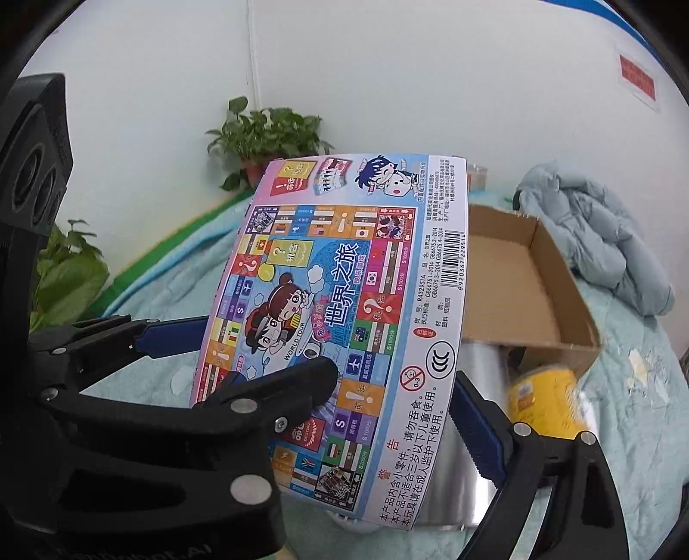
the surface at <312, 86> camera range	755 millimeters
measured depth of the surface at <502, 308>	329 millimeters
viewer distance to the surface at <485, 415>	75 millimeters
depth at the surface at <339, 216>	126 millimeters
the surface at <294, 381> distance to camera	85 millimeters
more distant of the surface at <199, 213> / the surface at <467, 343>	the surface at <199, 213>
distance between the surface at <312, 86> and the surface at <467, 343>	1022 millimeters
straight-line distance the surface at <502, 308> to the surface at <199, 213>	955 millimeters
